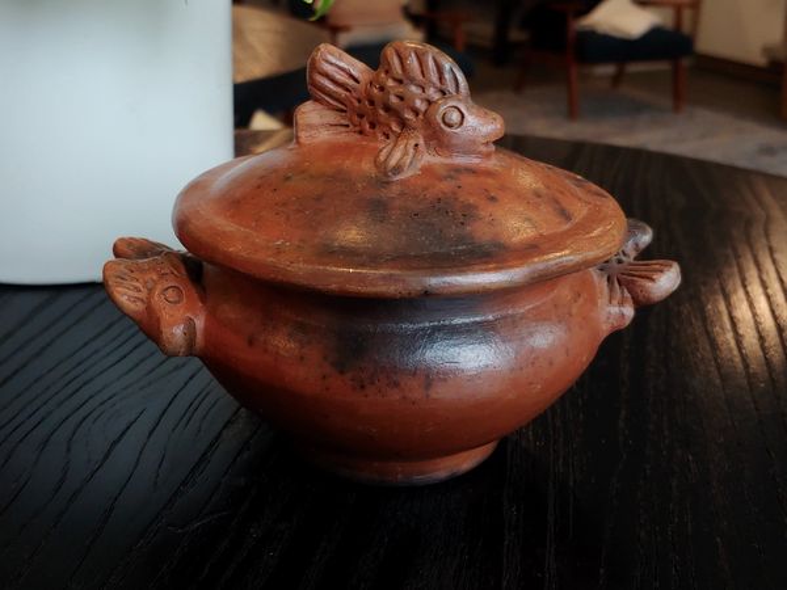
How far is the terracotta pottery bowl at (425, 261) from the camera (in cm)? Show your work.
Edges: (168, 356), (463, 72)
Physical size ≈ 21.7 cm
Apparent size = √((463 − 168)² + (356 − 72)²) = 409 px
Focal length ≈ 880 px
Depth = focal length × physical size ÷ apparent size = 880 × 21.7 ÷ 409 = 46.7 cm
